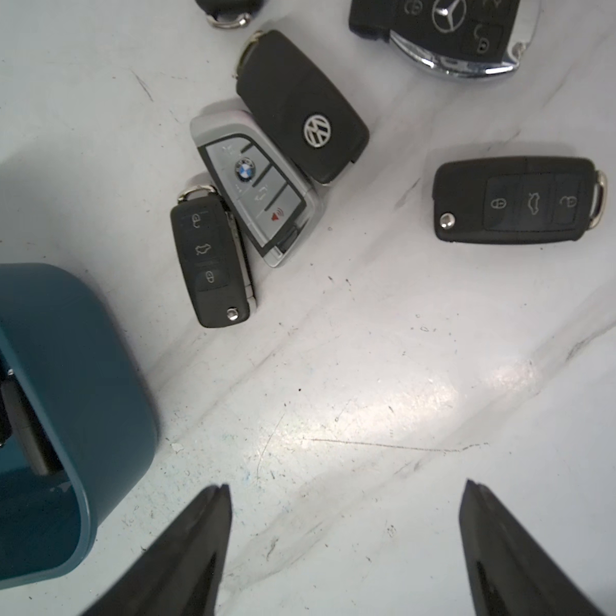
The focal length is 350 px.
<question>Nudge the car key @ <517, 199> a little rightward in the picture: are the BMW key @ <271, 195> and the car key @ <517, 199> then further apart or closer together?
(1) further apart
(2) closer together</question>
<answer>1</answer>
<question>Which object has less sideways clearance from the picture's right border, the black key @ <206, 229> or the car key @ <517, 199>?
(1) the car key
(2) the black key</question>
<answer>1</answer>
